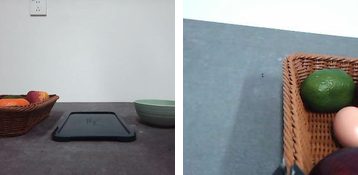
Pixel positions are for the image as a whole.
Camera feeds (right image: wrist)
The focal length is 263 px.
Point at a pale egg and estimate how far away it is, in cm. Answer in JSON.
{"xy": [352, 126], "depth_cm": 28.8}
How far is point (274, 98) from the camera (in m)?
0.409
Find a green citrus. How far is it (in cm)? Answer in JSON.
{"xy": [327, 89], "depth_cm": 33.6}
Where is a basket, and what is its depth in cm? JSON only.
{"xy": [297, 121], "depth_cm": 25.2}
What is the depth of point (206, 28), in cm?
64.9
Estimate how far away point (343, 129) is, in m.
0.292
